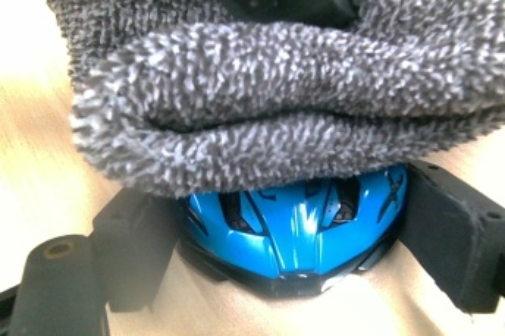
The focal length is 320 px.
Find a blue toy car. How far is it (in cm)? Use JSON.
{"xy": [279, 238], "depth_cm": 8.4}
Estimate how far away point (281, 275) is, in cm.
8.2
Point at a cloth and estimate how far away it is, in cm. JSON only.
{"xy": [226, 104], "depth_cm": 5.0}
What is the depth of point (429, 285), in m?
0.095
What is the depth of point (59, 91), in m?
0.135
